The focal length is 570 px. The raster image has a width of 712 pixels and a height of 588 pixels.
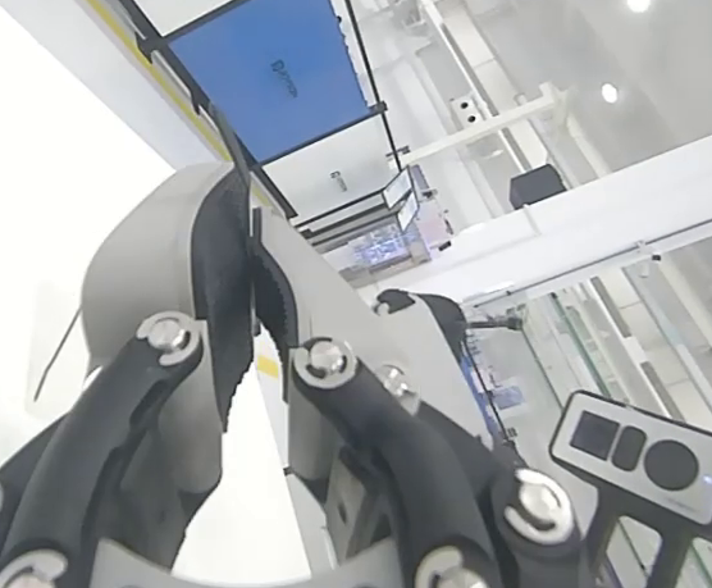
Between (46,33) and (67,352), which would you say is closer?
(67,352)

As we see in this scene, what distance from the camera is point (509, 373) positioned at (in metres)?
4.95

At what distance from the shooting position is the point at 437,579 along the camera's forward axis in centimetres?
7.2

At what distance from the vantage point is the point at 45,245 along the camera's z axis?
343 millimetres

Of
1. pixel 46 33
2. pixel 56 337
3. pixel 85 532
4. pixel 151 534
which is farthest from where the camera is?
pixel 46 33

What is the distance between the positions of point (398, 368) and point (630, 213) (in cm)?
378.3

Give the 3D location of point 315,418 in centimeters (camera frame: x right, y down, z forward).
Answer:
(-0.8, 1.8, 9.3)

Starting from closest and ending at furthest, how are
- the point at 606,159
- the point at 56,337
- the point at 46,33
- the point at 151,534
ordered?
1. the point at 151,534
2. the point at 56,337
3. the point at 46,33
4. the point at 606,159

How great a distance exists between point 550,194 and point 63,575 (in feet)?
13.92

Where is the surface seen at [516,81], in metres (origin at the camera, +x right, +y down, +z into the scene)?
(1.332, -1.881, 5.016)

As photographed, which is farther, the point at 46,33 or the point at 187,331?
the point at 46,33

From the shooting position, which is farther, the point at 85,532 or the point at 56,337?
the point at 56,337

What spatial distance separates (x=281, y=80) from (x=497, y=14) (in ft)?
11.68

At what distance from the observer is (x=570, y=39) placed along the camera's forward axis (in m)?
4.75

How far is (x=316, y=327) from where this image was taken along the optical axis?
10.4 centimetres

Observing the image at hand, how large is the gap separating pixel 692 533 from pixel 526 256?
352.6 centimetres

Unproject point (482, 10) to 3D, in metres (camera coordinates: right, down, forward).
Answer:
(1.100, -2.580, 5.050)

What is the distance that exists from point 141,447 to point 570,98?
5.26 metres

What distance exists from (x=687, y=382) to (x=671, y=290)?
684 mm

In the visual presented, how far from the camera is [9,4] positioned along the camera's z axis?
3.791 ft

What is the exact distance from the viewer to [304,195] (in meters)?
3.03

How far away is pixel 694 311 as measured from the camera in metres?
4.96

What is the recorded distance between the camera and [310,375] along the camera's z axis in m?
0.09
